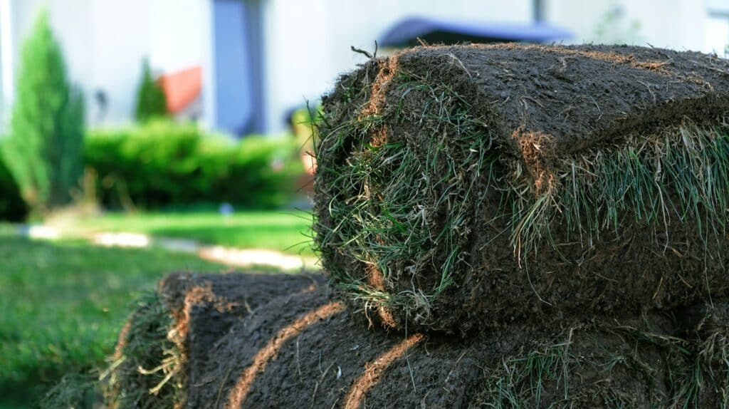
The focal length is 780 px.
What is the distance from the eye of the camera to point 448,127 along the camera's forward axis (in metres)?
1.68

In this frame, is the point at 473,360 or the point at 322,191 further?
the point at 322,191

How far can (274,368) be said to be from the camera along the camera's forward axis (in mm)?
2057

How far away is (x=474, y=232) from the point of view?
165cm

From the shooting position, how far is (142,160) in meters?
12.0

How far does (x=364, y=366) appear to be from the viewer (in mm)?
1856

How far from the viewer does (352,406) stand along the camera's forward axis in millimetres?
1762

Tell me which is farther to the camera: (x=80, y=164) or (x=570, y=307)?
(x=80, y=164)

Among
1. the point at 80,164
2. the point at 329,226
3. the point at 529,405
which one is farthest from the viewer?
the point at 80,164

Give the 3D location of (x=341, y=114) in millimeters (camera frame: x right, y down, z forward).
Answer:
(-59, -232, 2016)

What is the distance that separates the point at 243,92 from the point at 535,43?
1438 centimetres

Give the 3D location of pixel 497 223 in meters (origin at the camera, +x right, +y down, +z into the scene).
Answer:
(0.28, 0.04, 1.63)

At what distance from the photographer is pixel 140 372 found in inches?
98.0

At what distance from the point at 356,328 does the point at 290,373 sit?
0.21 m

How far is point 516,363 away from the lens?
5.50 ft

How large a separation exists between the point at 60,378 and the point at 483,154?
6.92 ft

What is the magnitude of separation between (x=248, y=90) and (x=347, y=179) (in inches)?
572

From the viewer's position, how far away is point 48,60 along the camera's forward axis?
10766mm

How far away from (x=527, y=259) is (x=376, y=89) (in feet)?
1.84

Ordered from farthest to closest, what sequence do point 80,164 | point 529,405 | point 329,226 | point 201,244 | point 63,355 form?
point 80,164 > point 201,244 > point 63,355 > point 329,226 > point 529,405

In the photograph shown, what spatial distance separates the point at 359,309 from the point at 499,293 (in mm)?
420

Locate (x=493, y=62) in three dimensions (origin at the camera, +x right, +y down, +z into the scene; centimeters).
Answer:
(29, -32, 177)

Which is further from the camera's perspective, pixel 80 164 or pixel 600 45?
pixel 80 164
